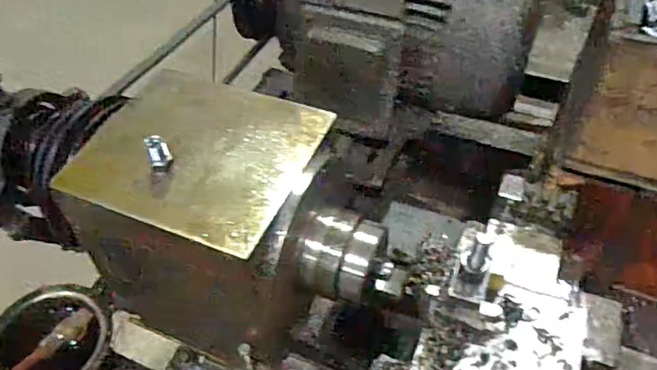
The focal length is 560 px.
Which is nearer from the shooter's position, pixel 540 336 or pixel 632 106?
pixel 540 336

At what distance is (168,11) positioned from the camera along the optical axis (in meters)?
0.877

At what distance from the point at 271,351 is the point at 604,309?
11.64 inches

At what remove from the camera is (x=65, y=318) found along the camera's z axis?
2.008 ft

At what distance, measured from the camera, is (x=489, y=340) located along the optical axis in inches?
16.89

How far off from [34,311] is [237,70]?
0.387 m

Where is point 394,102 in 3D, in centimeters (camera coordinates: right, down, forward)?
(7.5, -9.6, 65.4)

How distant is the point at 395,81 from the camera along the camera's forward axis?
2.111 feet

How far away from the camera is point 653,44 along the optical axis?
47.4 centimetres

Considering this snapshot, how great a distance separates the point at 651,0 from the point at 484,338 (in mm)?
361

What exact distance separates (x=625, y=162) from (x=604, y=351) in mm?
183

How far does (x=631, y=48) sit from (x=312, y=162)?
28.8 centimetres

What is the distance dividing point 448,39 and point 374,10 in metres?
0.091

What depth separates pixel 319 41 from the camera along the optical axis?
24.71 inches

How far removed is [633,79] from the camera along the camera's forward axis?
1.632ft

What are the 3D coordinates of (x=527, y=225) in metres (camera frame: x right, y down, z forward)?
(0.191, 0.039, 0.548)

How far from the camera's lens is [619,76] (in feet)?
1.639

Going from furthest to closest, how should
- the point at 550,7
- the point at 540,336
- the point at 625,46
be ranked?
the point at 550,7, the point at 625,46, the point at 540,336

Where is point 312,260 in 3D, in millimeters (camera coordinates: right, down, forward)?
(-12, 58, 430)

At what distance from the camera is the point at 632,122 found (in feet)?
1.715

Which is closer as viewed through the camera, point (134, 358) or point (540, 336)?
point (540, 336)

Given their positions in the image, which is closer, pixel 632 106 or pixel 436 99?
pixel 632 106

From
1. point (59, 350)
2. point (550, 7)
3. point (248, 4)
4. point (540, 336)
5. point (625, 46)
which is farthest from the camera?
point (550, 7)
